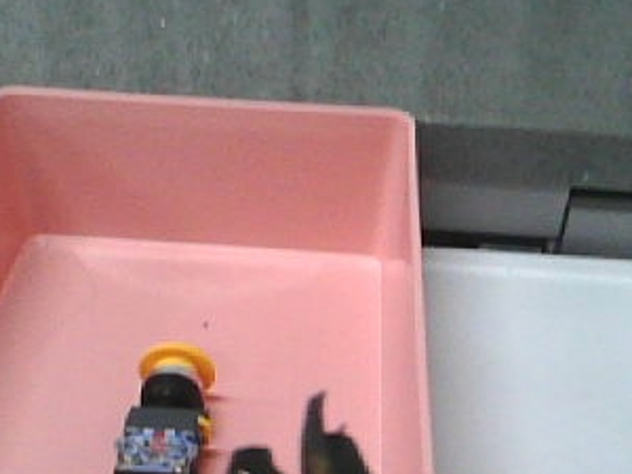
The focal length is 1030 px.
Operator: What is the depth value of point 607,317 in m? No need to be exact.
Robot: Point 607,317 appears at a camera distance of 0.60 m.
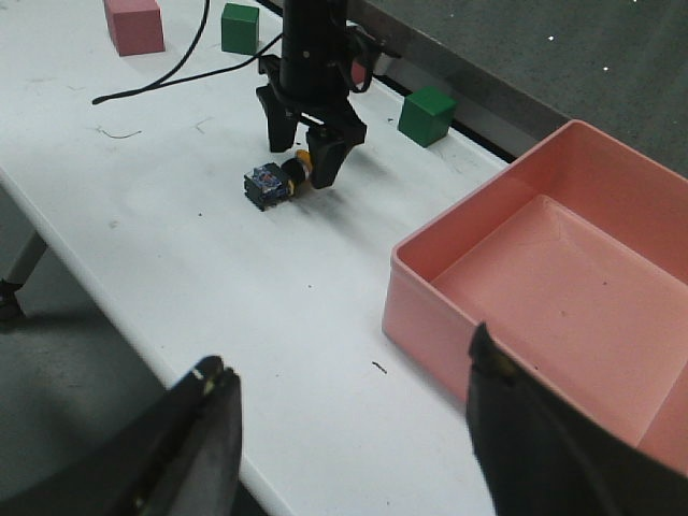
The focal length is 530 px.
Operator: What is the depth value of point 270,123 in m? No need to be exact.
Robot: Point 270,123 appears at a camera distance of 0.55 m.
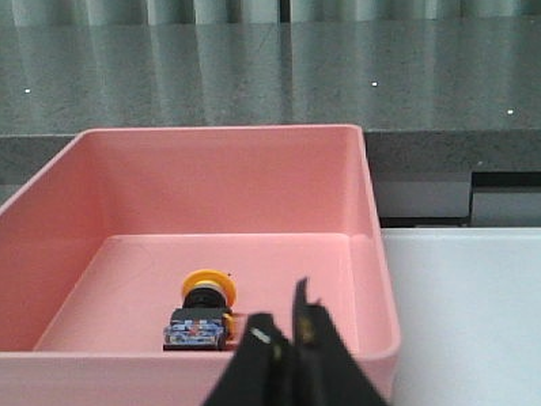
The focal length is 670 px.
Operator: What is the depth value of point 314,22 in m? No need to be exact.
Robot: Point 314,22 appears at a camera distance of 1.12 m.
